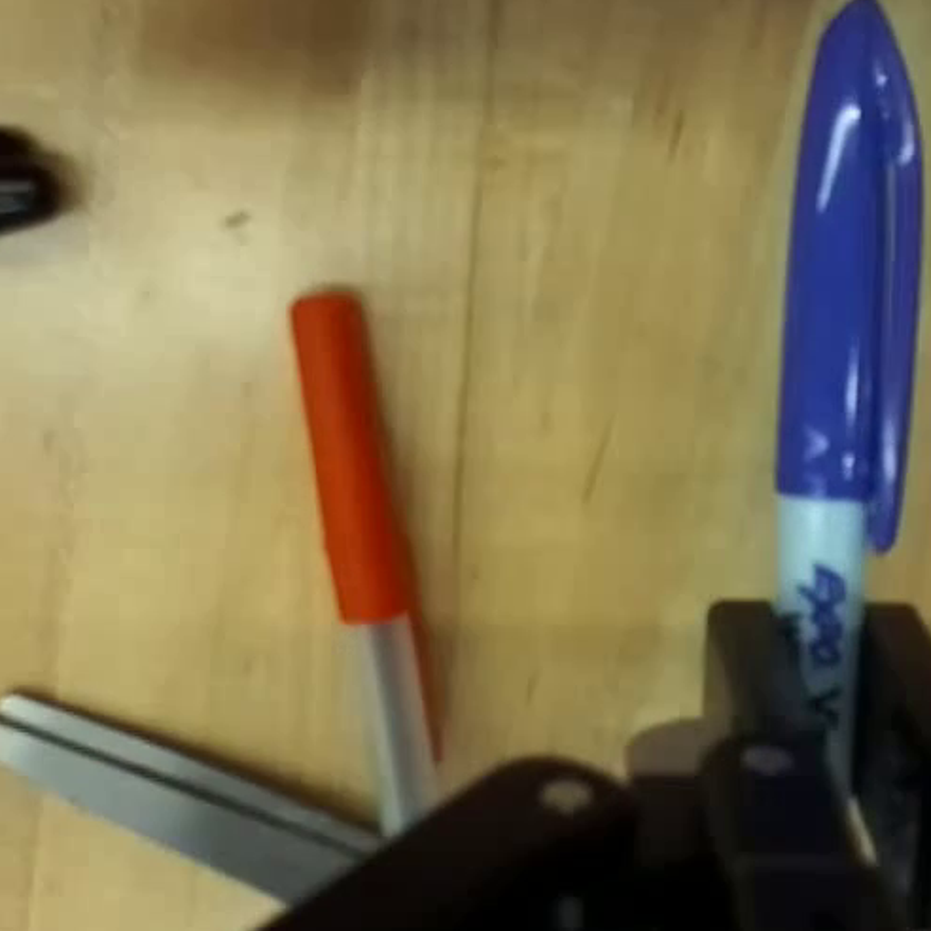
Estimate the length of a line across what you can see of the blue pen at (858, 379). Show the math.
Real size: about 1.4 cm
Opposite edges: (780, 374), (912, 383)
Apparent size = sqrt((912 - 780)^2 + (383 - 374)^2) = 132 px
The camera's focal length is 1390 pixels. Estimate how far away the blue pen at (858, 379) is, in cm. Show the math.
Distance from the camera = focal length * real size / apparent size = 1390 * 1.4 / 132 = 14.7 cm
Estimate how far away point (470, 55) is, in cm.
17.3
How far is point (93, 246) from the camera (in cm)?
17.5
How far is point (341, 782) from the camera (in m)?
0.200
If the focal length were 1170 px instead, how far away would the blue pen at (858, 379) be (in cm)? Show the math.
Distance from the camera = focal length * real size / apparent size = 1170 * 1.4 / 132 = 12.4 cm
